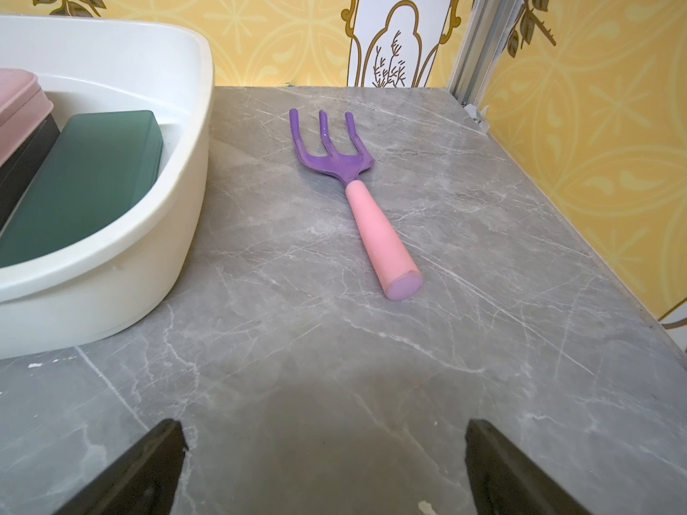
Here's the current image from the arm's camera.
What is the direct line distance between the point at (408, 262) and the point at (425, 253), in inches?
1.9
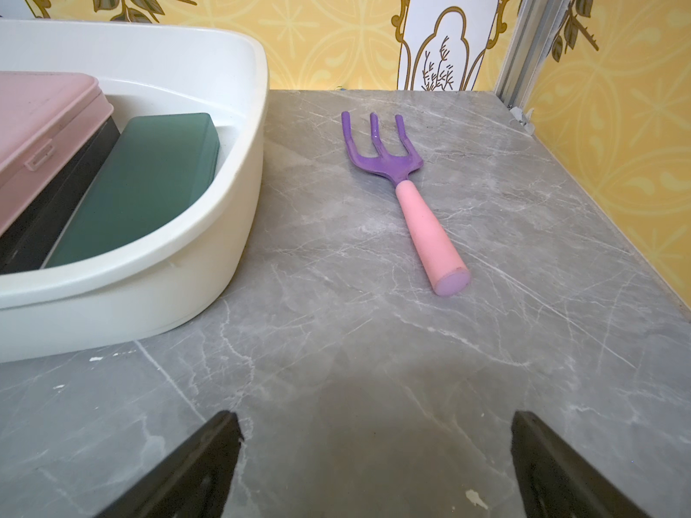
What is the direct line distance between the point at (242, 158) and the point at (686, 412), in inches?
11.2
